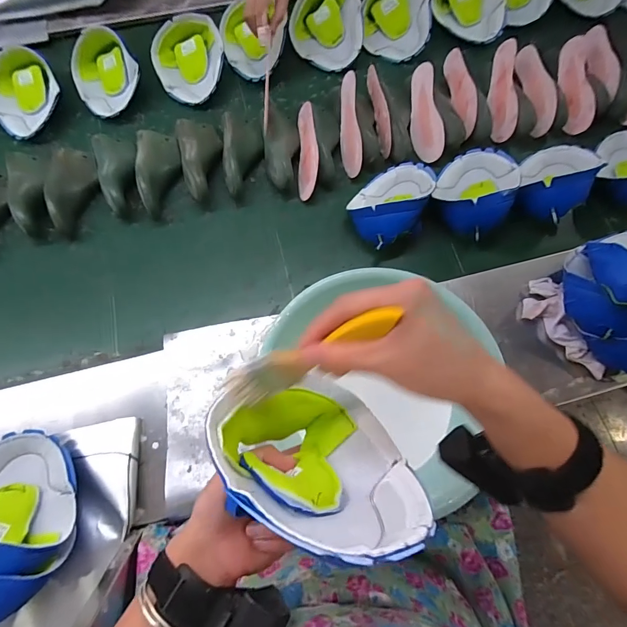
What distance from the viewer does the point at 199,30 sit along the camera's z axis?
2.568 feet

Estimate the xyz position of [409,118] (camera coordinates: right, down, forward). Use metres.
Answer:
(0.196, -0.400, 0.765)

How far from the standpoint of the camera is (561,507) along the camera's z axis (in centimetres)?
25.0

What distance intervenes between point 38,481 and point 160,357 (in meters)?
0.22

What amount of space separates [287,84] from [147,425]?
2.457 ft

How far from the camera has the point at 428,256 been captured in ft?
2.26

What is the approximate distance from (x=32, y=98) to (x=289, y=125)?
539 mm

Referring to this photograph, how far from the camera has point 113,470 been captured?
513mm

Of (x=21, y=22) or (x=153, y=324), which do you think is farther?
(x=21, y=22)

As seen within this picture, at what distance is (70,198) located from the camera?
0.67 metres

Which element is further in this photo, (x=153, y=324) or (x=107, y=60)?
(x=107, y=60)

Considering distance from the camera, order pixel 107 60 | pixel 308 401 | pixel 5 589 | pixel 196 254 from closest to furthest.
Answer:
pixel 308 401 < pixel 5 589 < pixel 196 254 < pixel 107 60

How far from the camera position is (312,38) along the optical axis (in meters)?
0.83

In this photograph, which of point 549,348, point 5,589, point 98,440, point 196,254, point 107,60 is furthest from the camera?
point 107,60

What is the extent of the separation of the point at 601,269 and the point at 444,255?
23.3 centimetres

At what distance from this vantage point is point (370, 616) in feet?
0.91

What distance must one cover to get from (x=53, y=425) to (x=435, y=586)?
1.793 ft

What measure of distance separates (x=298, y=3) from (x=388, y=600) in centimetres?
105.9

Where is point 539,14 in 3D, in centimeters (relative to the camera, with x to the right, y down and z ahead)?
(51.4, -68.0, 84.9)

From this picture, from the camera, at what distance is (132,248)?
0.68 m

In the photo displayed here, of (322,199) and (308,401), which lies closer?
(308,401)

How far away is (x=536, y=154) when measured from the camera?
745mm

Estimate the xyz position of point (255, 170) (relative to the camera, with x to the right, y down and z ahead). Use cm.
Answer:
(-11.4, -28.1, 73.6)
